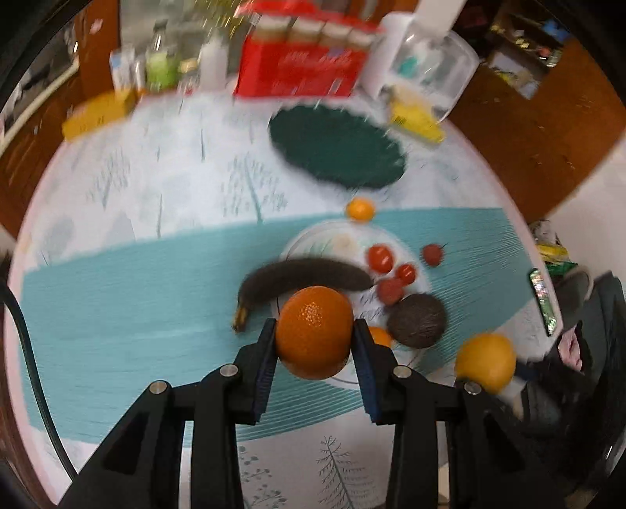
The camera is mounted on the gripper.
Suppose a person claims the orange at [313, 327] is farther from the lens than the banana at [292, 274]. Is that person right or wrong?
Answer: Wrong.
A gripper starting at the camera moves straight at a fixed speed. Which of the orange at [313, 327] or the banana at [292, 274] takes less time to reach?
Answer: The orange.
